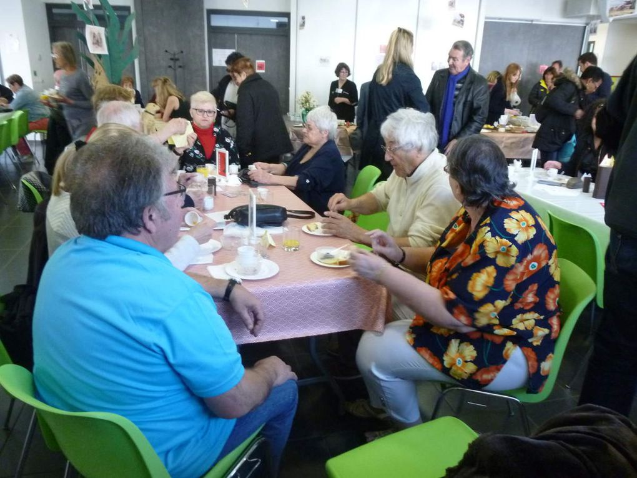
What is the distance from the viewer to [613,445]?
559 mm

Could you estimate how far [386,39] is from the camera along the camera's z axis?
8258mm

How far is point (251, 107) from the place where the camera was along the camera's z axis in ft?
12.9

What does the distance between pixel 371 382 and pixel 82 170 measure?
1.13 metres

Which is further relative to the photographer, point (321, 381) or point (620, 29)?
point (620, 29)

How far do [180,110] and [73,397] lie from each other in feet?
14.0

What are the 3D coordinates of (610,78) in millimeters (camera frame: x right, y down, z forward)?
(2996, -1647, 4949)

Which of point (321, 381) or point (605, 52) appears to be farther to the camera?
point (605, 52)

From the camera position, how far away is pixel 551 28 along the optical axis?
29.4ft

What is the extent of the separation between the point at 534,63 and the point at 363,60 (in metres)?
3.35

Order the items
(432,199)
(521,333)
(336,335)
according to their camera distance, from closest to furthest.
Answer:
1. (521,333)
2. (432,199)
3. (336,335)

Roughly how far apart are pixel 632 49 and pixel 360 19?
4.69 meters

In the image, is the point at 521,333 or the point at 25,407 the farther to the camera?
the point at 25,407

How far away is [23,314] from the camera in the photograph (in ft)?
5.42

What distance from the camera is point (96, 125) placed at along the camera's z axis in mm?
2857

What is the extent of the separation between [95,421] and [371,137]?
11.8 ft

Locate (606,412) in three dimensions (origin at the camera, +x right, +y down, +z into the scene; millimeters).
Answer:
(378, 227, 632)

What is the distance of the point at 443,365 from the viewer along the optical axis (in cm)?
150

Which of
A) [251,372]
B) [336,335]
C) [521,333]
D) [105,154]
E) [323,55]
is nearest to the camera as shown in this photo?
[105,154]

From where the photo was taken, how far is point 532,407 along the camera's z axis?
2115mm

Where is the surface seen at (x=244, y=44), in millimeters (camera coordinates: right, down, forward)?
(-1330, -3492, 8672)

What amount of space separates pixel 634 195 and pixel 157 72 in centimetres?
850

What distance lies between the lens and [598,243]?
79.5 inches
